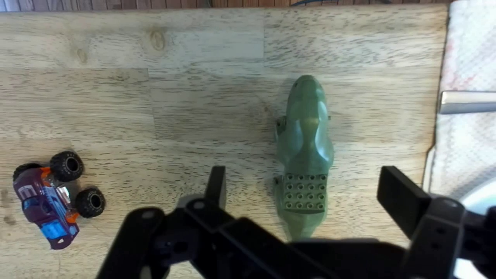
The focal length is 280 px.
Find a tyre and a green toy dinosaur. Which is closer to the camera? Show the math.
Tyre: at (66, 163), depth ≈ 25.4 cm
Green toy dinosaur: at (305, 150), depth ≈ 20.5 cm
Depths: 20.5 < 25.4
Answer: green toy dinosaur
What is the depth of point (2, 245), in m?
0.314
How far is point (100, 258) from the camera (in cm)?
31.1
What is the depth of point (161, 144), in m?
0.263
